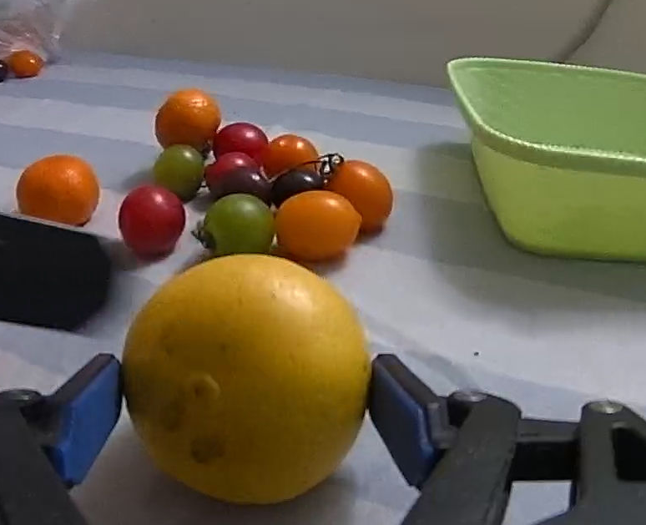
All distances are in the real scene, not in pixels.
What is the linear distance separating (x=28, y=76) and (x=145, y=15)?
0.14m

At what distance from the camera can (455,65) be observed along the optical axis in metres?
0.35

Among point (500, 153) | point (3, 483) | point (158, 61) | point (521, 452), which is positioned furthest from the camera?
point (158, 61)

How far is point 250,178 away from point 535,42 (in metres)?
0.34

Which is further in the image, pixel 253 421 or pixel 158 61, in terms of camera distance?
pixel 158 61

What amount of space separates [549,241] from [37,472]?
0.23 meters

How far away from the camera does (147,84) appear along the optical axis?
504 mm

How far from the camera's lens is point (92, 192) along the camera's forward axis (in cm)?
27.9

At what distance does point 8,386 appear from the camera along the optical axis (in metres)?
0.19

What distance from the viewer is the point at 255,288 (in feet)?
0.43

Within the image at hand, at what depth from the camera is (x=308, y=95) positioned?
0.48 meters

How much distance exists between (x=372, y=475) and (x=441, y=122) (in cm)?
30.9

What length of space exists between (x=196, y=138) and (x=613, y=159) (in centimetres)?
20.0

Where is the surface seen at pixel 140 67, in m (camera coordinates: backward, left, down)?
(-0.565, 0.175, -0.190)

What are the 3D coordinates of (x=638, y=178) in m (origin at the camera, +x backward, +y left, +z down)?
(-0.218, -0.123, -0.030)

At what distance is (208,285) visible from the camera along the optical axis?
0.13 meters

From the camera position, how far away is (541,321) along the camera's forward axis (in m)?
0.22

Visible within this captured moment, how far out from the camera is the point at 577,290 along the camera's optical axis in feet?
0.79

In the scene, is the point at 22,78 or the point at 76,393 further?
the point at 22,78

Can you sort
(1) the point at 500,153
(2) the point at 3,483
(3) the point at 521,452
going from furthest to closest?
(1) the point at 500,153, (3) the point at 521,452, (2) the point at 3,483

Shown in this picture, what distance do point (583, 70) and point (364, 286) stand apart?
0.747 ft

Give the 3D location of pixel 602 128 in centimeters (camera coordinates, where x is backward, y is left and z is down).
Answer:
(-36.6, -18.1, -8.2)

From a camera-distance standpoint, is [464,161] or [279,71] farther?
[279,71]
